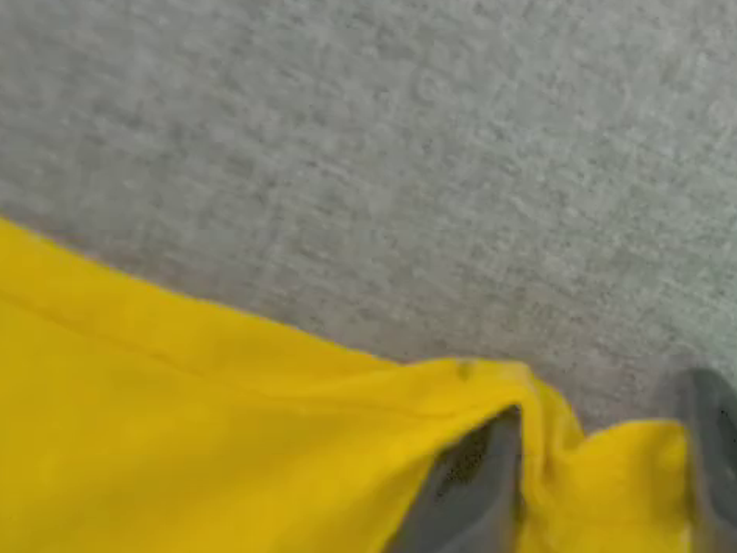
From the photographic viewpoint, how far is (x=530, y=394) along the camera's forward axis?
0.274 feet

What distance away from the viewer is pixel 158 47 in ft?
0.30

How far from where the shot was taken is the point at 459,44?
0.09m

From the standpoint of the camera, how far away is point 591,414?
89mm

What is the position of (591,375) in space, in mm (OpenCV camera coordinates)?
(26, 12, 89)

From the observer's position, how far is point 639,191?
0.287 feet

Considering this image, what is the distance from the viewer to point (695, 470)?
7.5 centimetres

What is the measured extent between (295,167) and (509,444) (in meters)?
0.04

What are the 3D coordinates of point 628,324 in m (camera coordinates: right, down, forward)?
(0.030, 0.006, 0.088)

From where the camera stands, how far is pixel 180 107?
92 millimetres

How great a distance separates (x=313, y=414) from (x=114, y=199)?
3.1 cm

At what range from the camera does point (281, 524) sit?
3.40 inches

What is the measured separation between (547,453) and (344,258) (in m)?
0.03

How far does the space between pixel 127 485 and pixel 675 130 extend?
2.81 inches

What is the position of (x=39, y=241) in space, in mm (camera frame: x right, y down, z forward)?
(-32, -3, 89)

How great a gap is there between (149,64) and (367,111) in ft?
0.07

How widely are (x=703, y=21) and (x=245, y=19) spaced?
5.2 cm

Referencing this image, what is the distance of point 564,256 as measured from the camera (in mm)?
89
